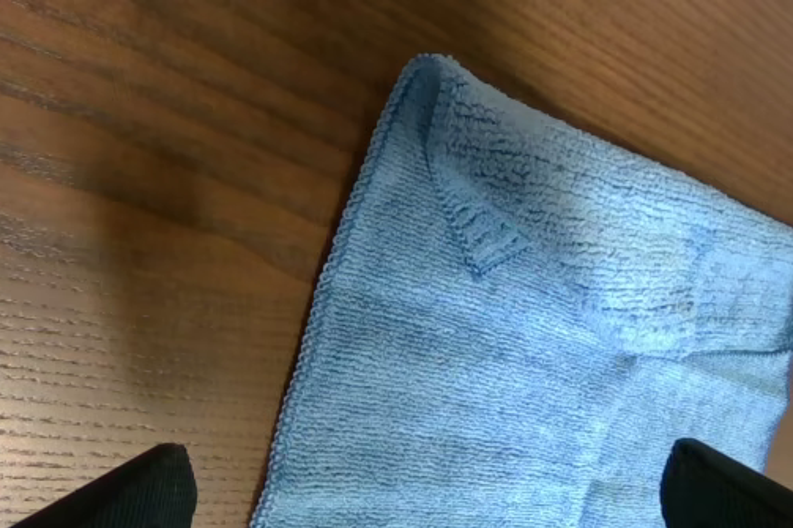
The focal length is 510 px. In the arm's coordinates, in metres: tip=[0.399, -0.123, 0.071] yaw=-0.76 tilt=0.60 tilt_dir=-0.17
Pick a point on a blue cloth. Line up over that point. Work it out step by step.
Blue cloth: at (569, 309)
Spot straight below the gripper: (294, 361)
Gap right in the picture ≈ 0.113 m
Gap up in the picture ≈ 0.008 m
Picture right, in the arm's axes = (cos(yaw), sin(yaw)) = (cos(-0.76), sin(-0.76)) = (0.725, -0.689)
Picture up, in the arm's axes = (-sin(yaw), cos(yaw)) = (0.689, 0.725)
Move = gap right × picture right + gap up × picture up = 0.113 × (0.725, -0.689) + 0.008 × (0.689, 0.725) = (0.087, -0.072) m
New position = tip + move = (0.399, -0.123) + (0.087, -0.072) = (0.486, -0.195) m
Distance to move = √(0.087² + (-0.072)²) = 0.113 m
Lined up already (within 0.02 m)? 0.113 ≥ 0.02, so no
